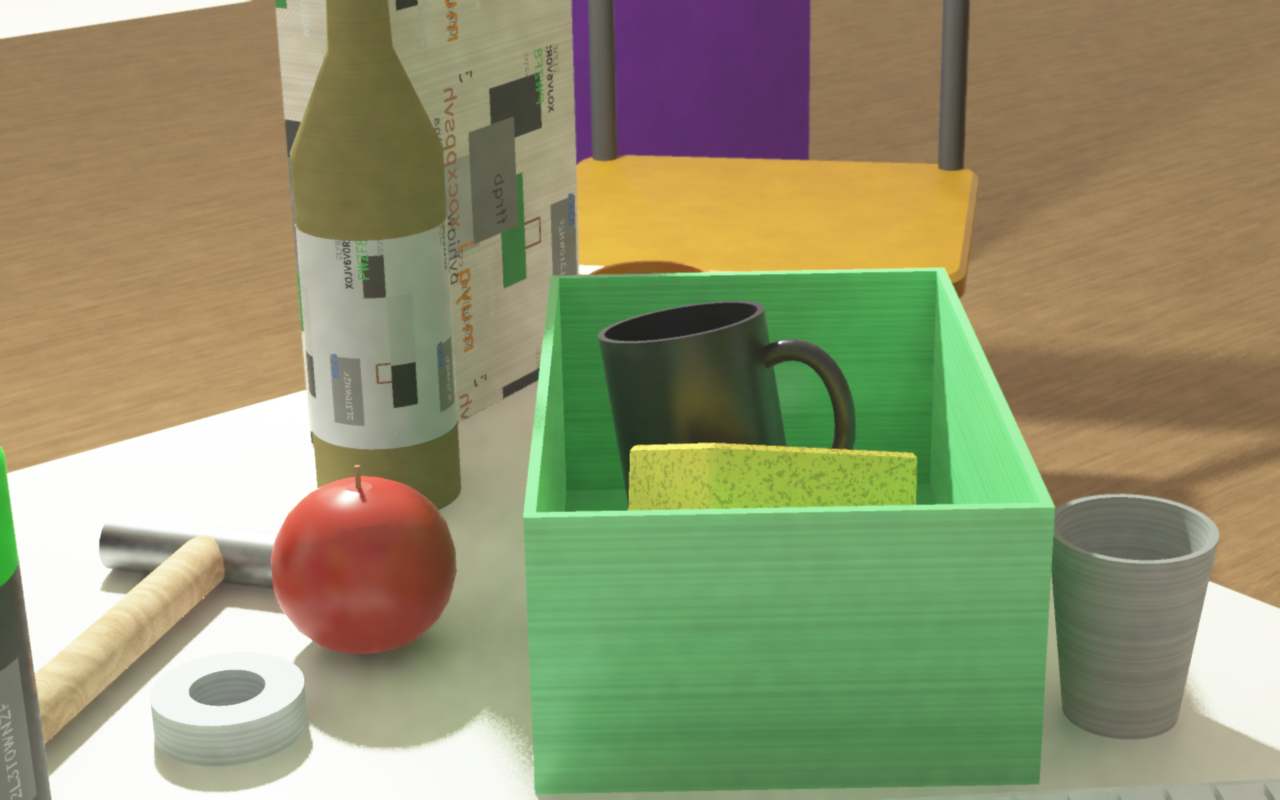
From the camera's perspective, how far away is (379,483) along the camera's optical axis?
94.9 cm

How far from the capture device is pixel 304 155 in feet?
3.413

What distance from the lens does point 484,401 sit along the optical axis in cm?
123.8

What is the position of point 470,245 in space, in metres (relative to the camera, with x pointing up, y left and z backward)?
(0.087, 0.095, -1.199)

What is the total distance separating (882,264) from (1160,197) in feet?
6.628

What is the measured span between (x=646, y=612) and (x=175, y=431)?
486 mm

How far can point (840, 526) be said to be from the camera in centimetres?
80.4

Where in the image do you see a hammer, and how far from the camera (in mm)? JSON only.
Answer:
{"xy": [150, 605], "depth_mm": 958}

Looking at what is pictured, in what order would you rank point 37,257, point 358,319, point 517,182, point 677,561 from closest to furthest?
point 677,561 < point 358,319 < point 517,182 < point 37,257

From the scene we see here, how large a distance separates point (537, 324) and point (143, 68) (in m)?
4.024

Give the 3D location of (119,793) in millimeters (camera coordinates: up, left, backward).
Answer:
(-157, 208, -851)

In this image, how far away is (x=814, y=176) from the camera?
227.3cm

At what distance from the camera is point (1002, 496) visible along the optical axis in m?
0.892

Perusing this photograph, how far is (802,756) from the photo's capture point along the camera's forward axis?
2.754 feet

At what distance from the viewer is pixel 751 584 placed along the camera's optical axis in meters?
0.812

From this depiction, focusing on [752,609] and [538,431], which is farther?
[538,431]

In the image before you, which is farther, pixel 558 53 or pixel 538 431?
pixel 558 53

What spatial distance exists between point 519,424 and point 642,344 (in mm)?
293
